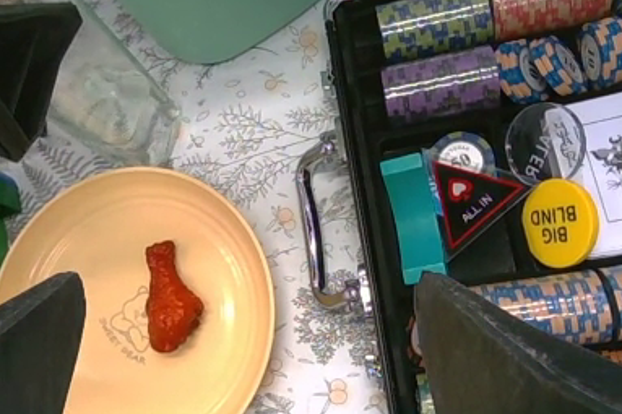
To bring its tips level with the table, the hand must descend 26 centimeters.
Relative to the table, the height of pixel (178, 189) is 2 centimeters.
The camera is 41 centimeters above the table.
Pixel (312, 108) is 0 centimeters above the table.
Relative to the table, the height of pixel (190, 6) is 8 centimeters.
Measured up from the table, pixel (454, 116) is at 3 centimeters.
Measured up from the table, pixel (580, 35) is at 3 centimeters.
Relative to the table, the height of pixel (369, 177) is 4 centimeters.
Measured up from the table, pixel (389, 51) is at 4 centimeters.
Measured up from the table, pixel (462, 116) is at 3 centimeters.
